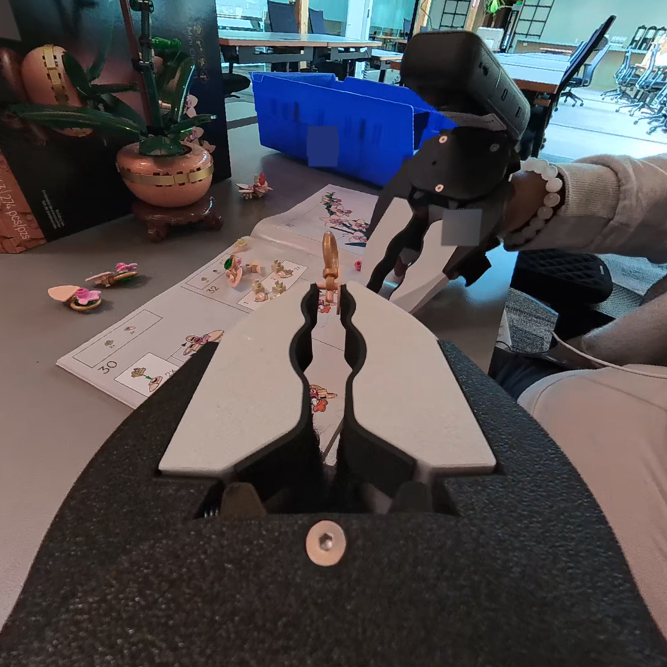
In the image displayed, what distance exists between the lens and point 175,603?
0.047 m

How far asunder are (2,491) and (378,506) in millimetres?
168

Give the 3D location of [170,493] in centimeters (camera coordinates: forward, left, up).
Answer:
(6.2, 2.9, -2.8)

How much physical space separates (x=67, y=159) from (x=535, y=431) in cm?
38.1

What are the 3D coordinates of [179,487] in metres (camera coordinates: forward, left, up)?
(0.063, 0.028, -0.027)

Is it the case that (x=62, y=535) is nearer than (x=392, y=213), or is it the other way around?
(x=62, y=535)

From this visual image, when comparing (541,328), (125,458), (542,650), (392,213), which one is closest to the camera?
(542,650)

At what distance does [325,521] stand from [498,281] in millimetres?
318

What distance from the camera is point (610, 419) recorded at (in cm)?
24.0

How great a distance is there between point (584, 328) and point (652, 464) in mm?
249

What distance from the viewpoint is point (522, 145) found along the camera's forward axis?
5.575ft

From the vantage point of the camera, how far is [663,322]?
267mm

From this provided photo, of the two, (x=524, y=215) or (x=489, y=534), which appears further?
(x=524, y=215)

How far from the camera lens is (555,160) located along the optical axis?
320.0 centimetres

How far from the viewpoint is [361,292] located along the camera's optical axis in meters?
0.117

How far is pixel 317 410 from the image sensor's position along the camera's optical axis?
0.653ft

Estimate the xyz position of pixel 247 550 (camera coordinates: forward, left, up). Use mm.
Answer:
(51, 12, -31)

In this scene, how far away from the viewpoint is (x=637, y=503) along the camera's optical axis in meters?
0.205

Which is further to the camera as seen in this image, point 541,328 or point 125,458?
point 541,328

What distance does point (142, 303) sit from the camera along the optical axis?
0.818 ft

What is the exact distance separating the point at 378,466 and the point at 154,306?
0.759 ft

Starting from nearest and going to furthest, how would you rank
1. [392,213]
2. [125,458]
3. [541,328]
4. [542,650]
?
1. [542,650]
2. [125,458]
3. [392,213]
4. [541,328]

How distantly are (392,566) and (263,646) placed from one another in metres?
0.018
